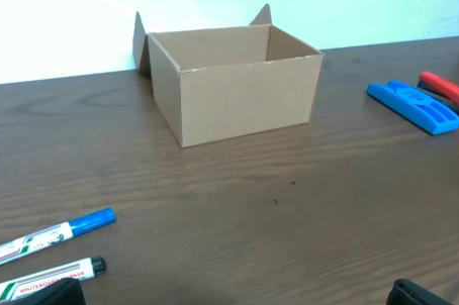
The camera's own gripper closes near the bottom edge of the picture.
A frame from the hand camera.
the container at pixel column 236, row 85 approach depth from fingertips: 0.32 meters
